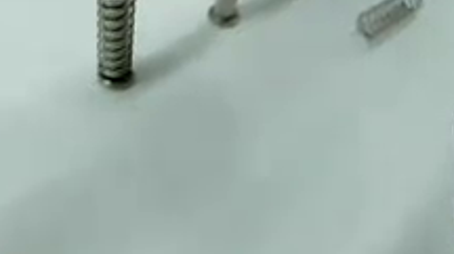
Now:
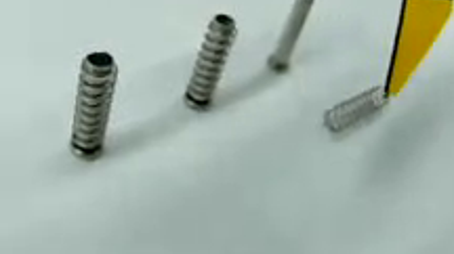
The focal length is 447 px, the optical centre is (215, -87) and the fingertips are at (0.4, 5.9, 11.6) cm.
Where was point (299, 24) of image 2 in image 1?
out of view
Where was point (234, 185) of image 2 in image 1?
[268, 101]
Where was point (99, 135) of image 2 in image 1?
[126, 61]
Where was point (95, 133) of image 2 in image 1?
[121, 59]
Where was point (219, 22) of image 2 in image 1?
out of view
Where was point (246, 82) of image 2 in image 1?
out of view
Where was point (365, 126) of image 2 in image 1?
[400, 29]
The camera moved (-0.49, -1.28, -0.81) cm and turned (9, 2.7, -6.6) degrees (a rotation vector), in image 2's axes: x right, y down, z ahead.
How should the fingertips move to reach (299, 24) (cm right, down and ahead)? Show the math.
In image 1: out of view, so can't triangulate
Depth ≈ 27.9 cm
Right of the camera ≈ 5.4 cm
Down from the camera ≈ 7.1 cm
From the fingertips = (right, down, depth) − fingertips = (5.4, 7.1, 27.9) − (0.4, 5.9, 11.6) = (5.0, 1.2, 16.3) cm
Between the fingers? no
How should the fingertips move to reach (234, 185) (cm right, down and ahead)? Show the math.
In image 1: (268, 101)
Lens distortion: large, but it mostly cancels out here
Without the rotation = (268, 101) rotated by (-9, -2.7, 6.6) degrees = (222, 193)
Parallax in x = 222 − 234 = -12 px
Pixels from centre = 222 − 215 = 7 px
Depth = (focal length × move right − pixels from centre × move ahead) ÷ parallax = (447 × (-0.49) − 7 × (-0.81)) ÷ (-12) = (-219.03 − (-5.67)) ÷ (-12) = -213.36 ÷ (-12) = 17.8 cm
Right of the camera ≈ 0.9 cm
Down from the camera ≈ 12.5 cm
From the fingertips = (right, down, depth) − fingertips = (0.9, 12.5, 17.8) − (0.4, 5.9, 11.6) = (0.5, 6.6, 6.2) cm
Between the fingers? no
